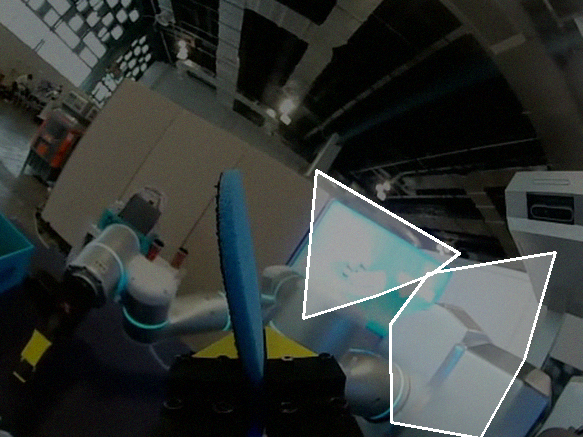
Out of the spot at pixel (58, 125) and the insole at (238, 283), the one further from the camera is the spot at pixel (58, 125).
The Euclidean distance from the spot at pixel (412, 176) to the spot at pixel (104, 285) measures 7.42 m.
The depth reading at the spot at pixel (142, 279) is 0.43 m.
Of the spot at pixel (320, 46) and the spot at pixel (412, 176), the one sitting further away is the spot at pixel (412, 176).
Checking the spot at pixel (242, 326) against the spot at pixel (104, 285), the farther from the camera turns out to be the spot at pixel (104, 285).
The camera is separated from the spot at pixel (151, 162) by 2.15 m.
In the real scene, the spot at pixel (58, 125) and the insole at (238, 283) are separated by 4.62 m, point to point.
